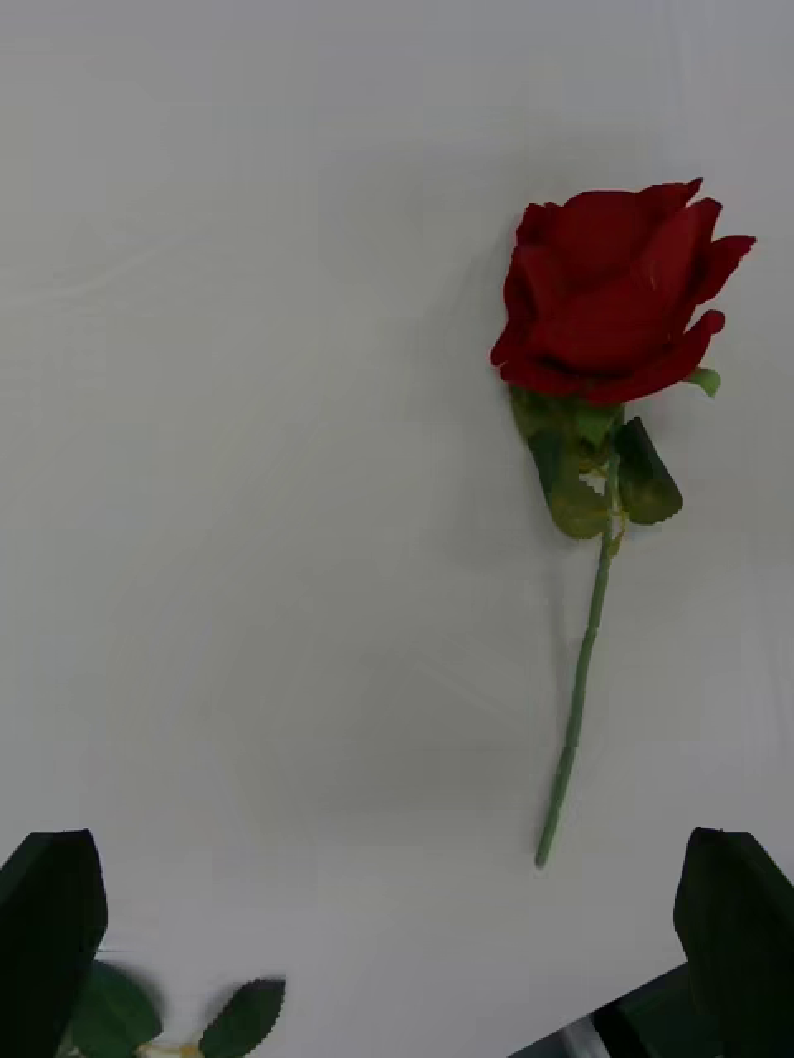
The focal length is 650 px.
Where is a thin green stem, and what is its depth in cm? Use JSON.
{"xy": [571, 733], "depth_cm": 31.5}
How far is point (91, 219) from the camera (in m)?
0.23
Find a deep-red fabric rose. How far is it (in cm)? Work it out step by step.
Position in the image: (591, 295)
Edge pixels: (599, 404), (643, 191)
Size in the image = √((643 − 599)² + (404 − 191)²) = 217 px
True size ≈ 7.0 cm
Depth = focal length × true size / size in the image = 650 × 7.0 / 217 = 21.0 cm
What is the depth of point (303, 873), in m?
0.30
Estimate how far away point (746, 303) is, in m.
0.29
